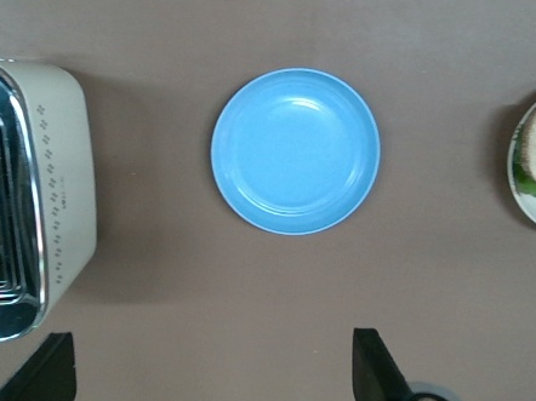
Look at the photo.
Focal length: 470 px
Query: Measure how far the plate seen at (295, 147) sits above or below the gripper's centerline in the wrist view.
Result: Up by 4.7 centimetres.
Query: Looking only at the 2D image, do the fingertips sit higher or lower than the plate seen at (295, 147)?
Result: Lower.
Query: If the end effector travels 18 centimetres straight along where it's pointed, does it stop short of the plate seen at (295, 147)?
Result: Yep.
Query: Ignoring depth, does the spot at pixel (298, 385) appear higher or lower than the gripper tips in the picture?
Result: Lower.
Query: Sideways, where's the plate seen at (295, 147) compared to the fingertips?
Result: Right by 6.8 centimetres.
